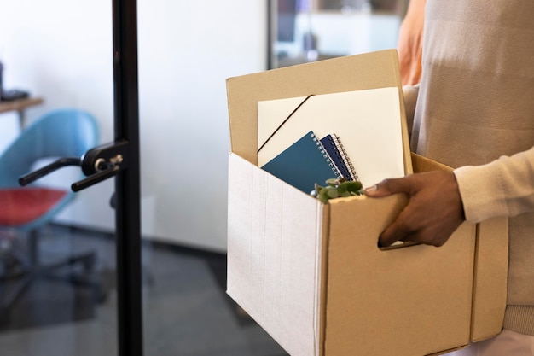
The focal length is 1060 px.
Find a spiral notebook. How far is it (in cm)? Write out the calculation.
Pixel: (304, 164)
Edge pixels: (261, 166), (333, 163)
Apparent span = √((333 − 261)² + (166 − 163)²) = 72 px
Physical span ≈ 13.8 cm
Distance = focal length × physical span ÷ apparent span = 1060 × 13.8 ÷ 72 = 203.2 cm
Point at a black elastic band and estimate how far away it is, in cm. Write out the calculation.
Pixel: (284, 121)
Edge pixels: (258, 152), (311, 94)
Apparent span = √((311 − 258)² + (152 − 94)²) = 79 px
Physical span ≈ 15.5 cm
Distance = focal length × physical span ÷ apparent span = 1060 × 15.5 ÷ 79 = 208.0 cm
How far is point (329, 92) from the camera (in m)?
2.075
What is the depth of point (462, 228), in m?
1.951
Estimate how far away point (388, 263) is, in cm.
189.2
